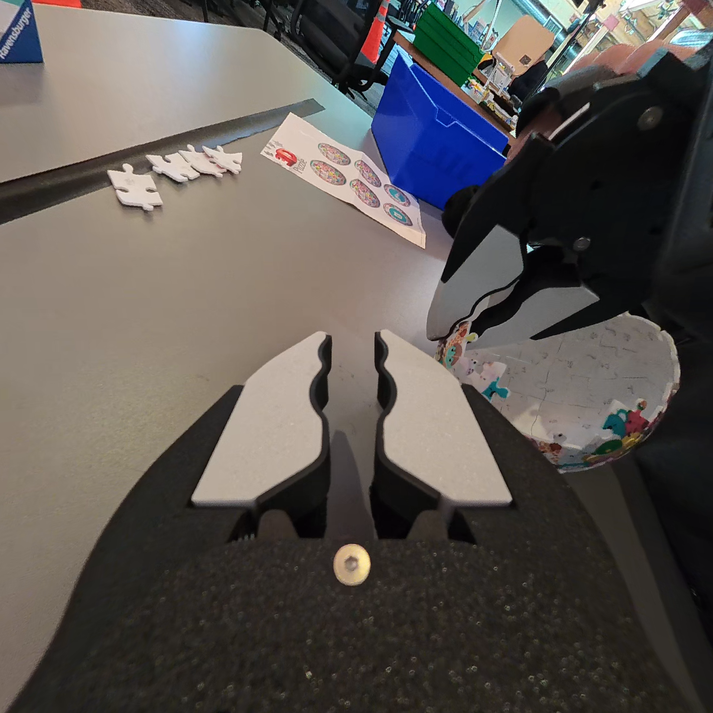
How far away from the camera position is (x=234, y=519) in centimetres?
5.9

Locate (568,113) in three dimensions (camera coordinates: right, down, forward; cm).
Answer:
(8.8, -10.1, 12.4)

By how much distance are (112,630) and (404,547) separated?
4.4 cm

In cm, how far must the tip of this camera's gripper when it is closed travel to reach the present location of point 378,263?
18.5

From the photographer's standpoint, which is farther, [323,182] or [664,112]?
[323,182]

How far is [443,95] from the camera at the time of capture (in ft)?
1.687

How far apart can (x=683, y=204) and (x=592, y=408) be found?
0.636 ft

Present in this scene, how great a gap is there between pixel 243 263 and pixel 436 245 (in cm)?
27.8

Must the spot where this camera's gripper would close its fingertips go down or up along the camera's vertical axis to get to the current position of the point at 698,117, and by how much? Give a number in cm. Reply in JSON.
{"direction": "up", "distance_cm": 5.2}

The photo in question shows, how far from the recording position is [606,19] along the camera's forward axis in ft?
13.767

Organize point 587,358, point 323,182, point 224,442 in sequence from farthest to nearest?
1. point 323,182
2. point 587,358
3. point 224,442

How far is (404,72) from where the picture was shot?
1.425ft

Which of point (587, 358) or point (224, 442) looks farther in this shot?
point (587, 358)

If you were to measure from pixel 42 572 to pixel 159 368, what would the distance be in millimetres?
84

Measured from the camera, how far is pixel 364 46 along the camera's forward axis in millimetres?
2977

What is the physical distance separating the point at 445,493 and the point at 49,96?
13.55 inches

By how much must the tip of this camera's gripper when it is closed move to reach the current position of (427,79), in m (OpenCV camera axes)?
(0.117, -0.444, 0.346)

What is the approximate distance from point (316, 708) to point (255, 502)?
0.108 feet

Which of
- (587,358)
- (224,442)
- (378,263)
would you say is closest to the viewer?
(224,442)

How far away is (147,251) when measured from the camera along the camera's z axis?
18.2 centimetres

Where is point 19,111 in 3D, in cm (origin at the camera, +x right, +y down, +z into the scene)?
(-21.3, -15.5, 18.9)

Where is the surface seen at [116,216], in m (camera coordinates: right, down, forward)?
(-0.148, -0.086, 0.184)

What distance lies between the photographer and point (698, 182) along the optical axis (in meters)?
0.064

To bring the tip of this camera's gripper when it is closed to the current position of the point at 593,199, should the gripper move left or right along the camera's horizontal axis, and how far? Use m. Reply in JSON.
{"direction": "right", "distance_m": 0.092}

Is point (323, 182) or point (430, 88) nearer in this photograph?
point (323, 182)

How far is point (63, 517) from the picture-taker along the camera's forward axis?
0.108 m

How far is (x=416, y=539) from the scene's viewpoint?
5.6cm
